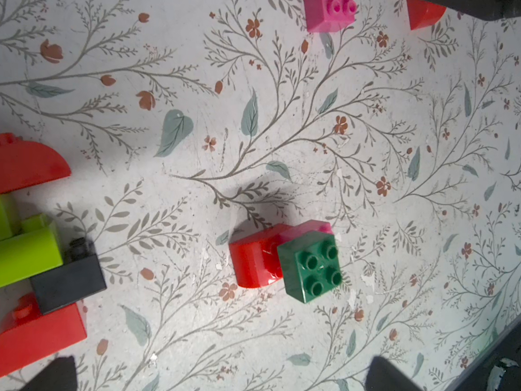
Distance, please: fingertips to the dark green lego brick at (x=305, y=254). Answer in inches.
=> About 3.9 in.
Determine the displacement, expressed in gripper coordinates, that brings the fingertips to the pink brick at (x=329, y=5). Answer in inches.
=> Right by 3.3 in, up by 4.3 in, forward by 7.8 in.
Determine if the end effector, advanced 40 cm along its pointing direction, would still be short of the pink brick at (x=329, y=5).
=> No.
